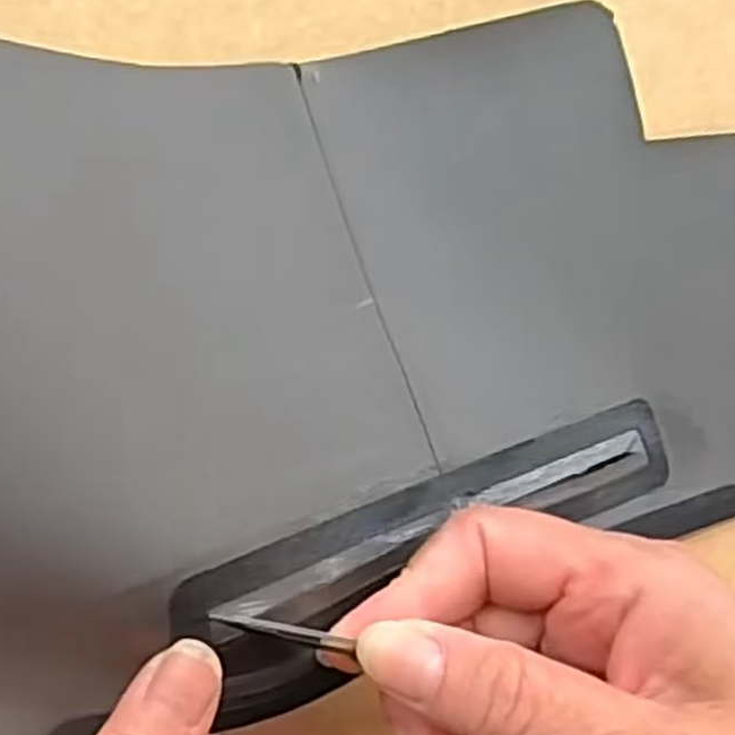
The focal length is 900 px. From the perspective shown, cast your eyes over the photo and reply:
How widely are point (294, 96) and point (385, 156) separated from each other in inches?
1.22

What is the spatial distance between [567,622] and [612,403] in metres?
0.101

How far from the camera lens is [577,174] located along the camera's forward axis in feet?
0.956

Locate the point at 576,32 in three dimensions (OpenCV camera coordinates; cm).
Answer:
(6.1, -10.0, 29.0)

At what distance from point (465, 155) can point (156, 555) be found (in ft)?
0.512

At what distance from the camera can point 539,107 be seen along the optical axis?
0.286 metres

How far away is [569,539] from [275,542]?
66mm

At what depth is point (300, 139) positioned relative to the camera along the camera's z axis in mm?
251

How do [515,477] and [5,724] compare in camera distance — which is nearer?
[5,724]

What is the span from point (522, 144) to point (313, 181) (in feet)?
0.233

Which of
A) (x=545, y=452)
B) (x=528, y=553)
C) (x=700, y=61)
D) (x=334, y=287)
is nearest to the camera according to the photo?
(x=528, y=553)

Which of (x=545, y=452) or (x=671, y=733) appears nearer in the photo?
(x=671, y=733)

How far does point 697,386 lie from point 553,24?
12.0cm

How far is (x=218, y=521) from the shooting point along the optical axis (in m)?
0.195

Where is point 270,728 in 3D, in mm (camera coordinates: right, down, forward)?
(-30, 111, 269)

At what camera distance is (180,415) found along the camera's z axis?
0.194m

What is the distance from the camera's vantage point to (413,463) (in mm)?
243

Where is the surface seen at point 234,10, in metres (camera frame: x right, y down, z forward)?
(-0.039, -0.102, 0.264)

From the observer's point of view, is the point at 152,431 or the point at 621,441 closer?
the point at 152,431

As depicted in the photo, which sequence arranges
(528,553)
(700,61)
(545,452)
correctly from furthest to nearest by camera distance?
(700,61) → (545,452) → (528,553)

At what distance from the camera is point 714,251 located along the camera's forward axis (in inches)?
11.98

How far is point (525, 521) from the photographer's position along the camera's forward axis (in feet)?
0.698

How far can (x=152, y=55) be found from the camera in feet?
0.842
